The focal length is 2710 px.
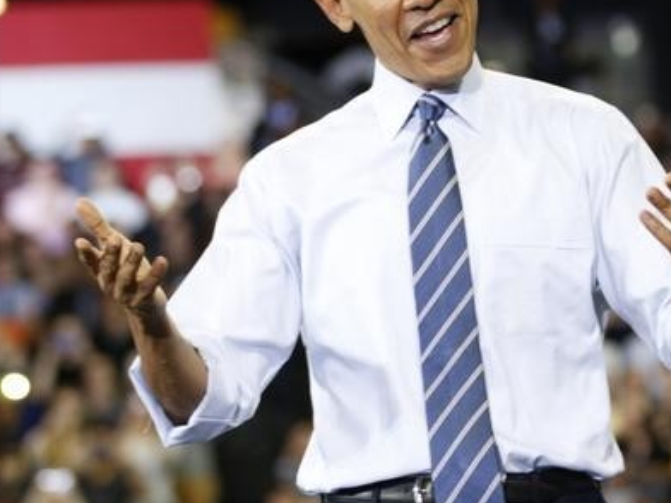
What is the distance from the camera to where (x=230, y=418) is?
4.47 metres

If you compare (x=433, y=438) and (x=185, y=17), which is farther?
(x=185, y=17)

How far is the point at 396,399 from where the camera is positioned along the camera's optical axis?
173 inches

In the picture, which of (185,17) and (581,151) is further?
(185,17)

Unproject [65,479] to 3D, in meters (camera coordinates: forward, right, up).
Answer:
(14.28, -1.42, -1.20)

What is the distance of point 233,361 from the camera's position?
14.8 ft

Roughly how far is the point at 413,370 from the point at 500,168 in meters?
0.39

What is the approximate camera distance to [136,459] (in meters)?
14.5

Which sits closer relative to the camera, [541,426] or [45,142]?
[541,426]

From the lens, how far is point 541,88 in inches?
185

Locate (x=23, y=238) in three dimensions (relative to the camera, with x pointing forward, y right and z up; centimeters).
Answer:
(1756, -202, 8)

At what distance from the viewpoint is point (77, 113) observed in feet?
75.4

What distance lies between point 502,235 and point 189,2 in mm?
19249

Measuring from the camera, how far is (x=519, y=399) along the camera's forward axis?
14.4ft

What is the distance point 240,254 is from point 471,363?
473mm

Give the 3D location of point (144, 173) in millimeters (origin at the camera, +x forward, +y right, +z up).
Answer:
(22283, -1568, 640)

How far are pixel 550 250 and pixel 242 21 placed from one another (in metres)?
26.6

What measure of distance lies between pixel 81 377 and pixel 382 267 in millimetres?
11320

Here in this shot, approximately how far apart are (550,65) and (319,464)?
1398 centimetres

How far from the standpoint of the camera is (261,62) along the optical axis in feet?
78.8

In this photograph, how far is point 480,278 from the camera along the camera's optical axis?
4.42 meters
